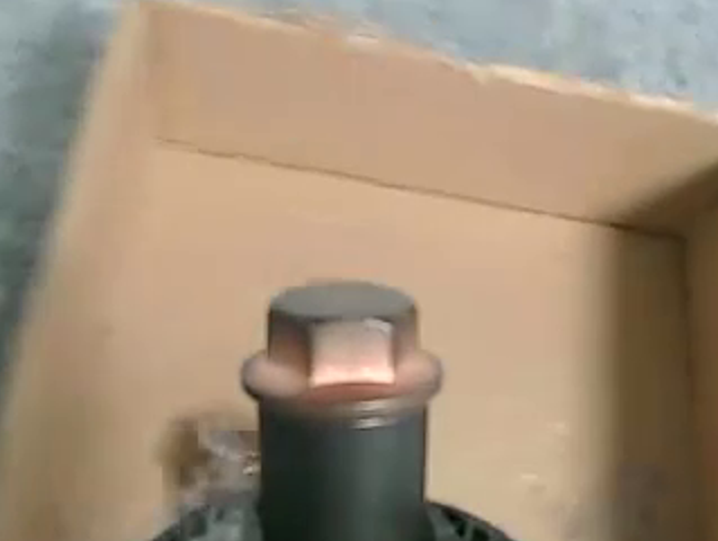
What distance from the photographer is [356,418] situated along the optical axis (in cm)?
9.7

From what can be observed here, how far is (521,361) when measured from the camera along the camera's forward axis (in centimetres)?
24.5

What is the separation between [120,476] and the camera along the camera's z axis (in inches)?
8.49

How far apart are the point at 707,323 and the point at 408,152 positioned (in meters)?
0.085

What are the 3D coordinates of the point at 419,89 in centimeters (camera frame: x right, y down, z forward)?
(1.3, -4.0, 22.6)

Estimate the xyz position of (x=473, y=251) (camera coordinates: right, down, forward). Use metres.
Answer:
(0.029, -0.005, 0.257)

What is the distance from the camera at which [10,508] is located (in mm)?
164

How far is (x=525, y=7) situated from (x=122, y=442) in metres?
0.172

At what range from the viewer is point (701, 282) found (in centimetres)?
25.5

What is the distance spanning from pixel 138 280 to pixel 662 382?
0.129m

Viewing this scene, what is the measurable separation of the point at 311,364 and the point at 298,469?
0.43 inches

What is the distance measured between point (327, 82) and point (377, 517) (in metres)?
0.143

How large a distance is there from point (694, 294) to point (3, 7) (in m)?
0.191

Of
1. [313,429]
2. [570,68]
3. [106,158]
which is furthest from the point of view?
[570,68]

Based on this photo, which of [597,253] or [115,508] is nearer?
[115,508]

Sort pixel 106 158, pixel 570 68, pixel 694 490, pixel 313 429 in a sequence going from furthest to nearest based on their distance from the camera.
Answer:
pixel 570 68 > pixel 694 490 > pixel 106 158 > pixel 313 429

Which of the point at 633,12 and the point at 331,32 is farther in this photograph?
the point at 633,12

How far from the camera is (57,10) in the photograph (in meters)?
0.270

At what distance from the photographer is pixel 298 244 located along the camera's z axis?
9.80 inches

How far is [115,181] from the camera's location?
214mm

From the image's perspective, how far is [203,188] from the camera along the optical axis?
0.251 m

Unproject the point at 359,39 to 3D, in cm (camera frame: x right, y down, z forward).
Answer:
(0.0, -4.9, 21.8)

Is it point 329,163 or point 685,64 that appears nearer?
point 329,163
